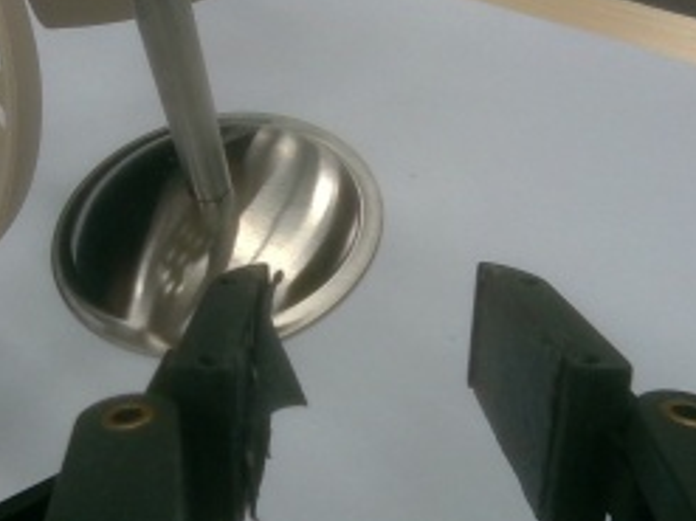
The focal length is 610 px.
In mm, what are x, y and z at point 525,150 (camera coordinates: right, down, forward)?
(86, -53, 303)

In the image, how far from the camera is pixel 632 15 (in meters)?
0.407

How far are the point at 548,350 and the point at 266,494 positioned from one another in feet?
0.486

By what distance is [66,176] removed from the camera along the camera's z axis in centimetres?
29.9

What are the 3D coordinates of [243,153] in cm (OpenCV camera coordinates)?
(-5.1, -5.2, 29.6)

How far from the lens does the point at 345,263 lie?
0.837 ft

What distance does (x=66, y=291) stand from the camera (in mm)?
249

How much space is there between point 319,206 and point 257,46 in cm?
14.5

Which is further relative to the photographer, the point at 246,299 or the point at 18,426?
the point at 18,426

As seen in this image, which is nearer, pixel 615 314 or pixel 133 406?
pixel 133 406

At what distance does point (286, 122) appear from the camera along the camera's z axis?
1.022 ft

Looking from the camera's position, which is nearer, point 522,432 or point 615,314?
point 522,432

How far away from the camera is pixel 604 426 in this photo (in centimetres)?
7.4

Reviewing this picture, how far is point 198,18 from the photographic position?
38.8 centimetres

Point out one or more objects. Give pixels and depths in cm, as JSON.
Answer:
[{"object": "thin upright pole", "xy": [173, 71], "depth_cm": 21.0}]

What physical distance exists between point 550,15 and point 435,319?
0.267m

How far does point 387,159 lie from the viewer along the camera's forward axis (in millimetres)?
301

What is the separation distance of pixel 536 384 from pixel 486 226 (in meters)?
0.199
